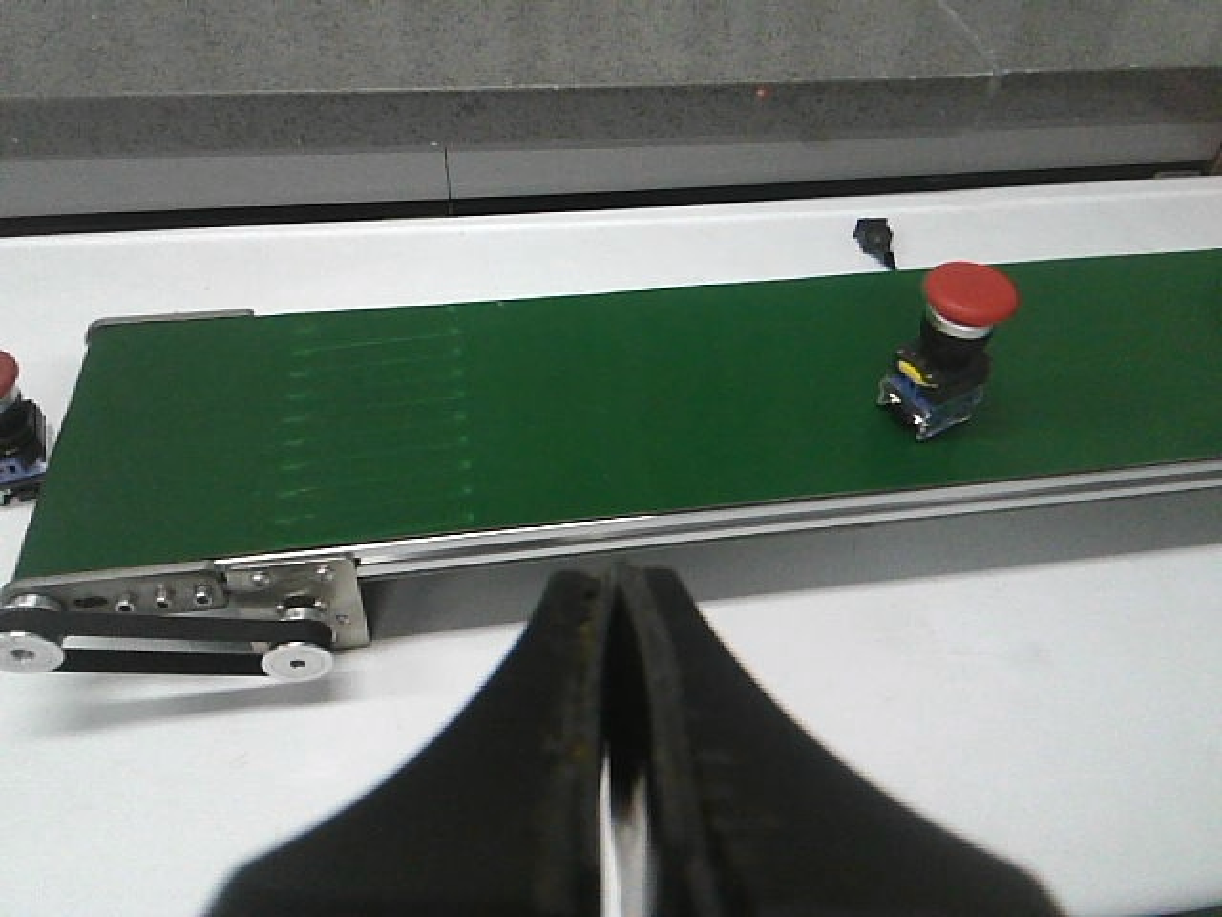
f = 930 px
Input: Before I do anything, I need to know how wide the red button at x=969, y=295 is. Use mm. Just the number.
Output: 37
